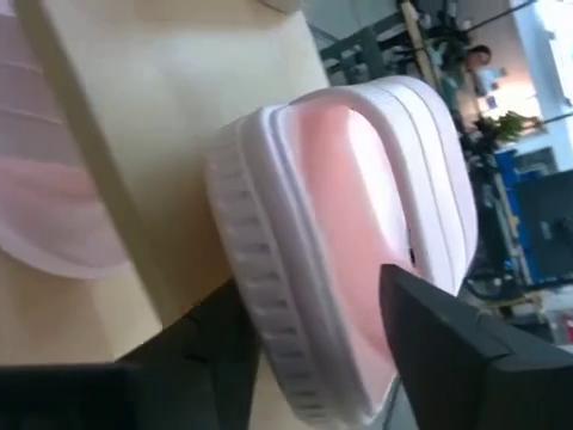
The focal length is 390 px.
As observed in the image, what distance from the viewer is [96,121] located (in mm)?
103

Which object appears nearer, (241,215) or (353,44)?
(241,215)

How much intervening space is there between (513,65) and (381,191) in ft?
12.621

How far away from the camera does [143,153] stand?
4.46 inches

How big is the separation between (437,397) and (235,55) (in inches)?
5.92

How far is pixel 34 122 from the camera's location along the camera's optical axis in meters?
0.204

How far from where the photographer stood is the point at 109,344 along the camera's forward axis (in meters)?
0.245

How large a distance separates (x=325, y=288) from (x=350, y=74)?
3121 mm

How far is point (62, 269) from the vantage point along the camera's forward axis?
0.225m

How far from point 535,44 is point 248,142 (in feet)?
12.941

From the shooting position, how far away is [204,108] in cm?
14.3

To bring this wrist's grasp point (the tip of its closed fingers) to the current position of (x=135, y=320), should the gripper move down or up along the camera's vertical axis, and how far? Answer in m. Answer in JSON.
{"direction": "down", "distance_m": 0.054}

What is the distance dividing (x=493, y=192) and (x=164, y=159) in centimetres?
307.9

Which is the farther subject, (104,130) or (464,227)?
(464,227)

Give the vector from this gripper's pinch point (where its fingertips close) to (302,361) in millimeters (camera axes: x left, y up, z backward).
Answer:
(9, -15, 22)

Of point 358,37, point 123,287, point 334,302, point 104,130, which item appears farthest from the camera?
point 358,37

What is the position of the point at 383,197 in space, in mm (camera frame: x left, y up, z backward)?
(-33, 6, -132)

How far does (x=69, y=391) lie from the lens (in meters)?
0.036

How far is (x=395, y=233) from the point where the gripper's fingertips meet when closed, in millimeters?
35

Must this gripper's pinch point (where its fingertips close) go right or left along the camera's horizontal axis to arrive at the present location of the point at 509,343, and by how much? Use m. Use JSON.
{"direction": "right", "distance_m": 0.025}

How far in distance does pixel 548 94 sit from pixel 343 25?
1935 mm

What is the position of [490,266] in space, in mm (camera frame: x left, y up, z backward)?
(-1405, -358, -2655)

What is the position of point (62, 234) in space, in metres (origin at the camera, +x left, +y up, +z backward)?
(0.129, -0.011, -0.226)

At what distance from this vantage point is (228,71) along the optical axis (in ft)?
0.532

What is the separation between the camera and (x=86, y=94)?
102 millimetres

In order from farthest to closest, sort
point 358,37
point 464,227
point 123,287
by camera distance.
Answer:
point 358,37, point 123,287, point 464,227

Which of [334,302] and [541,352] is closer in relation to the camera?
[541,352]
